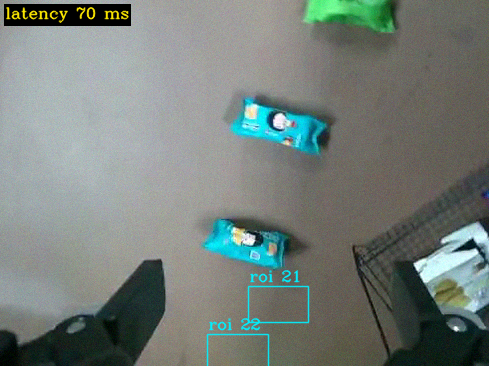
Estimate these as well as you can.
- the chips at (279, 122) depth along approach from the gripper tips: 0.392 m
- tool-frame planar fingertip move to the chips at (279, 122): Left: 0.025 m, then up: 0.018 m
